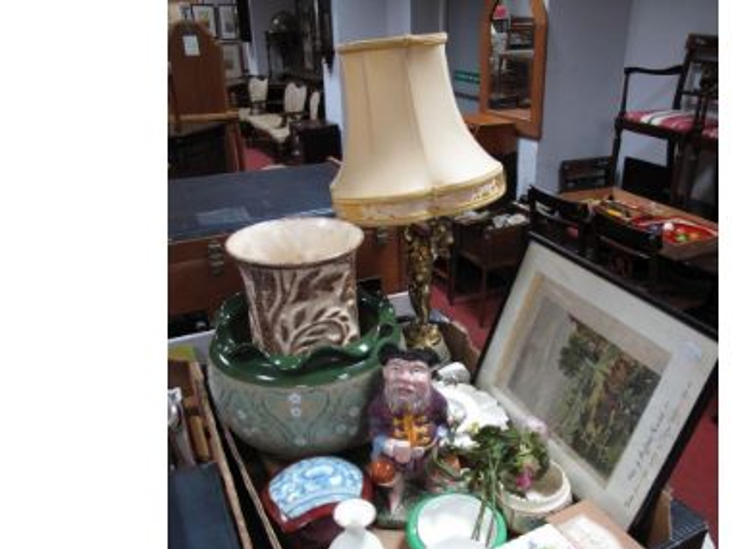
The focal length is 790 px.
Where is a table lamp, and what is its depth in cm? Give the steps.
Pixel: (407, 156)
Endpoints: (392, 41), (438, 341)
Span in the image = sqrt((438 - 392)^2 + (341 - 41)^2) = 304 px
Real span: about 40.9 cm
Distance from the camera = focal length * real span / span in the image = 790 * 40.9 / 304 = 106.3 cm
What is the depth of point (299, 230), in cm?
116.2
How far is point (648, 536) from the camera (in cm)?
96.2
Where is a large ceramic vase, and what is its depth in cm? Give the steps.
Pixel: (299, 384)
Endpoints: (212, 393), (380, 374)
Span in the image = sqrt((380 - 212)^2 + (393 - 374)^2) = 169 px
Real span: about 22.6 cm
Distance from the camera = focal length * real span / span in the image = 790 * 22.6 / 169 = 105.6 cm
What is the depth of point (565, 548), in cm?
93.6
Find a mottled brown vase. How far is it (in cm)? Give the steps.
Pixel: (299, 282)
Endpoints: (287, 218), (311, 349)
Span in the image = sqrt((311 - 287)^2 + (349 - 218)^2) = 133 px
Real span: about 18.0 cm
Distance from the camera = focal length * real span / span in the image = 790 * 18.0 / 133 = 106.9 cm
